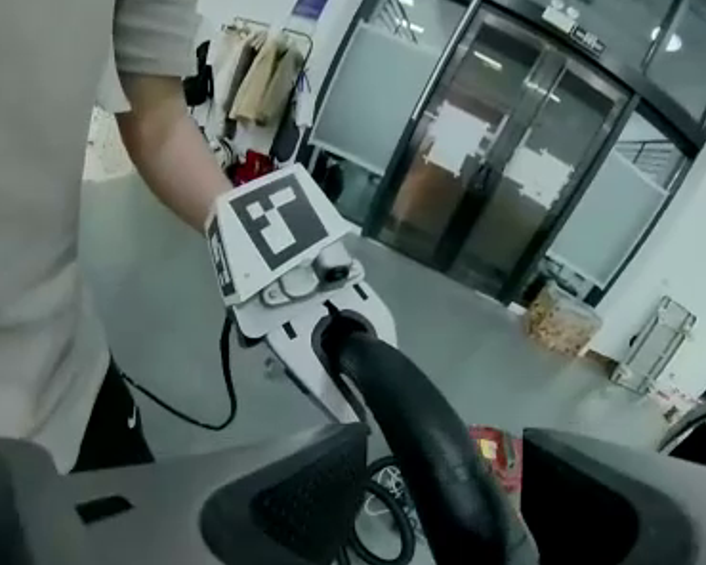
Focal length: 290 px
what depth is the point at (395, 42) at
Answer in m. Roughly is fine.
2.29 meters, roughly.
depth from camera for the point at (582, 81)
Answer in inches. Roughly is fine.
Roughly 69 inches from the viewpoint.
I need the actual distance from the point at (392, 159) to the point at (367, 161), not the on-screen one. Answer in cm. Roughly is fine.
That's roughly 30 centimeters.
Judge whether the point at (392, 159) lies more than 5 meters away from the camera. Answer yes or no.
no
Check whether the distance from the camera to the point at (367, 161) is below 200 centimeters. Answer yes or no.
no
